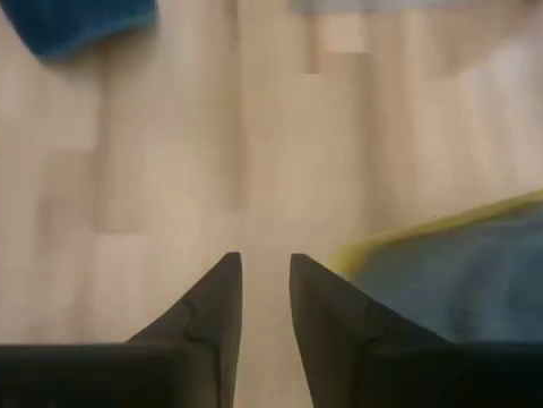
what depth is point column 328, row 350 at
Close to 8 cm.

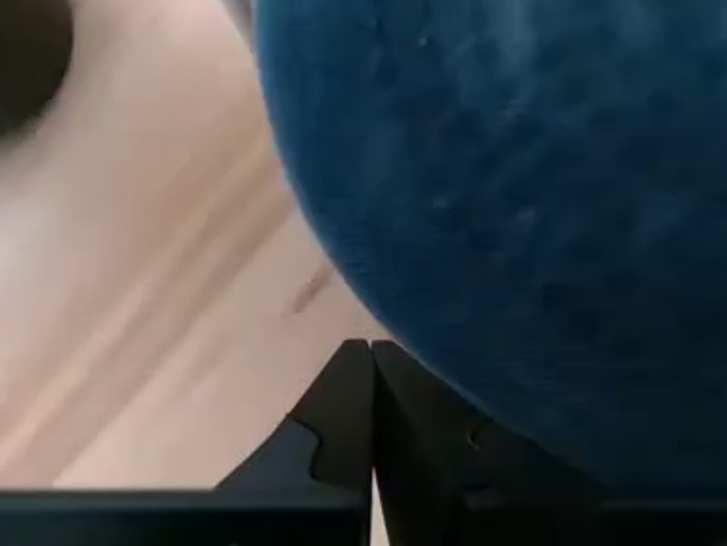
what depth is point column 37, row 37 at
Close to 20 cm.

